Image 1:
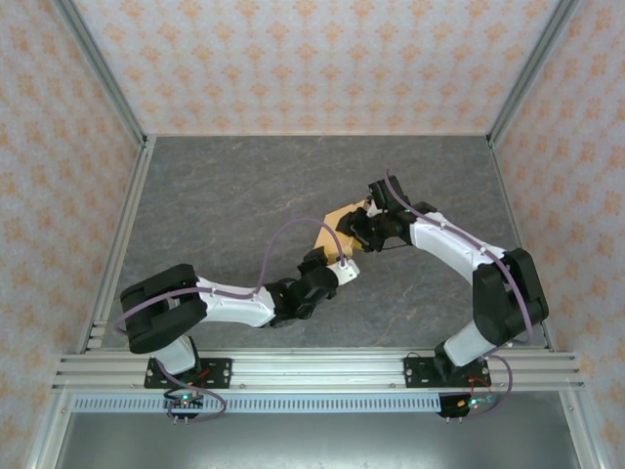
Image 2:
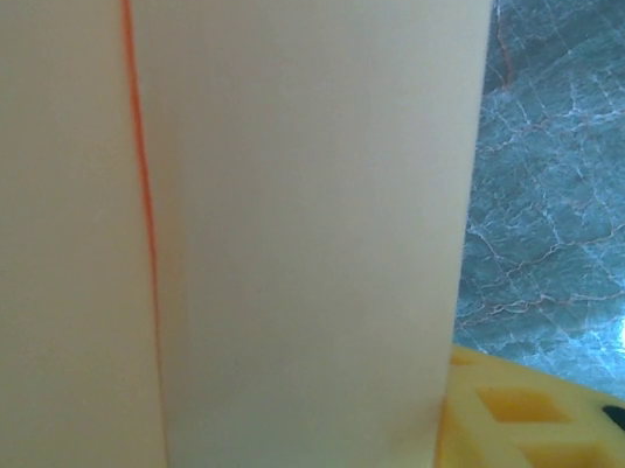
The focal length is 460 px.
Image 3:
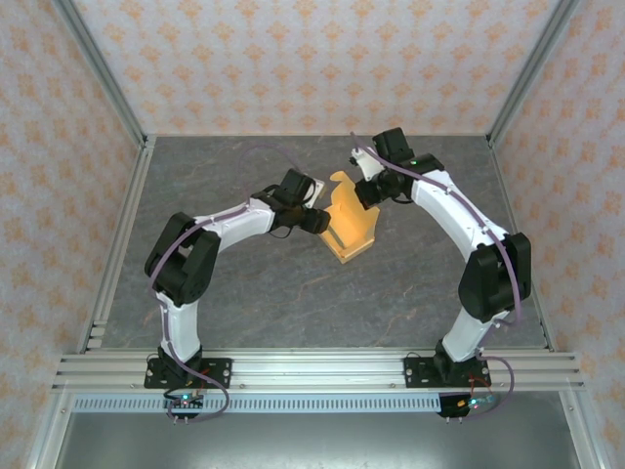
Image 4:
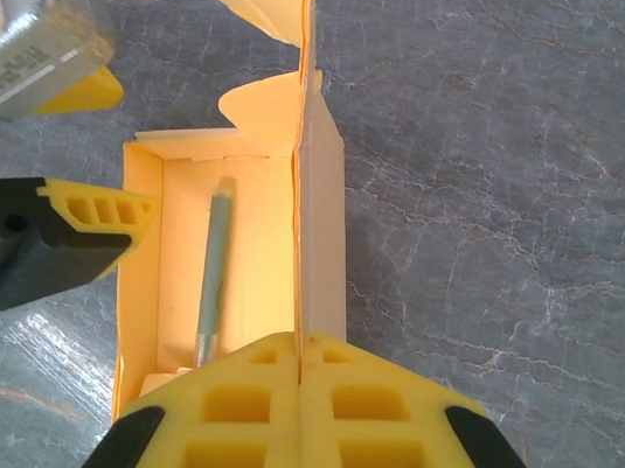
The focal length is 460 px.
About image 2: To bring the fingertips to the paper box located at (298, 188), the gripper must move 0.0 inches to the left, 1.9 inches up and 0.8 inches back.
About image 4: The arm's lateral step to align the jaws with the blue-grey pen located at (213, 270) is 2.0 inches to the left.
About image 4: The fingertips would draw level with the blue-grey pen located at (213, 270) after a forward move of 5.6 inches.
